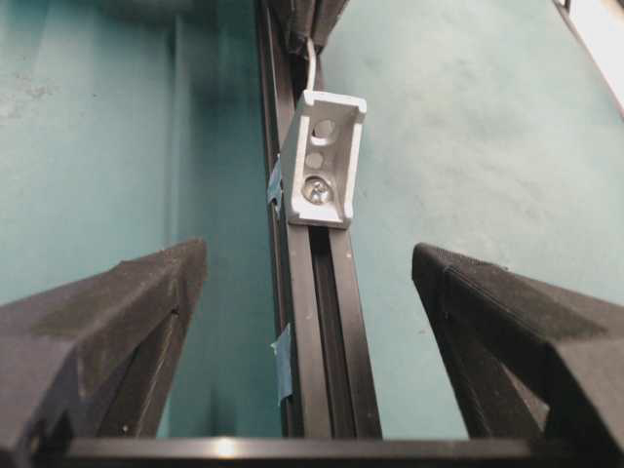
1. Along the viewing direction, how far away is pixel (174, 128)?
9.5 in
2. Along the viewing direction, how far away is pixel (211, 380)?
7.1 in
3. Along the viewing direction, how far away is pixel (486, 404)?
5.0 in
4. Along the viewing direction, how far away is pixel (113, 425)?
4.8 in
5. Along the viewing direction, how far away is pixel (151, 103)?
9.7 in
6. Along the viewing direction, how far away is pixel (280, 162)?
7.7 in
